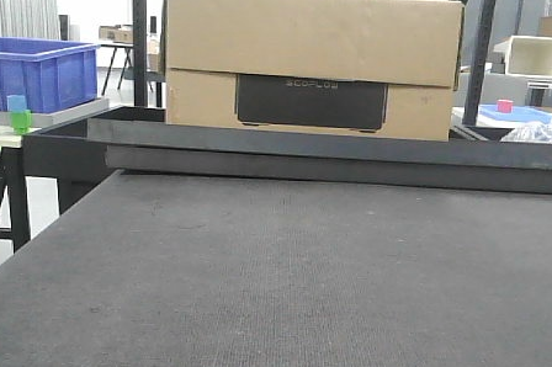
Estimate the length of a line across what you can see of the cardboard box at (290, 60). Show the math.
Actual size: about 45.7 cm
Endpoints: (164, 53), (456, 71)
Apparent size = sqrt((456 - 164)^2 + (71 - 53)^2) = 293 px
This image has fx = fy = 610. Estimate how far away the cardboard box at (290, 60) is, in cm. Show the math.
Depth = focal length * actual size / apparent size = 610 * 45.7 / 293 = 95.1 cm
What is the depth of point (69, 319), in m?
0.495
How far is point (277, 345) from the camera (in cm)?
46.9
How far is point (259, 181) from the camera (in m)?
0.970
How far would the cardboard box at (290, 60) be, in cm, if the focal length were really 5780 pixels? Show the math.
Depth = focal length * actual size / apparent size = 5780 * 45.7 / 293 = 901.5 cm
